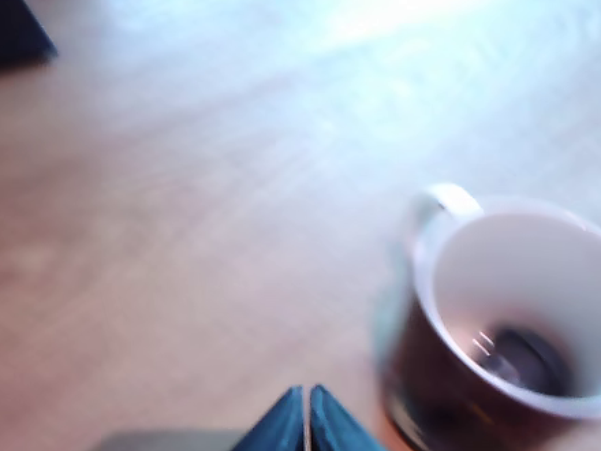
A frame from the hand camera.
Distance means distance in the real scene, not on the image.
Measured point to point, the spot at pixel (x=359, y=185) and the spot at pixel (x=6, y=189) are 16.9 cm apart.
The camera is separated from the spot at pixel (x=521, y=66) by 40.9 cm.
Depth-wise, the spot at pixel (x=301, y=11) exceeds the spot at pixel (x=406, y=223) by 10.6 cm.
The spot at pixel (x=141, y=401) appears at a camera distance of 22.7 cm.
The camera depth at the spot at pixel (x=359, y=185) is 31.9 cm.
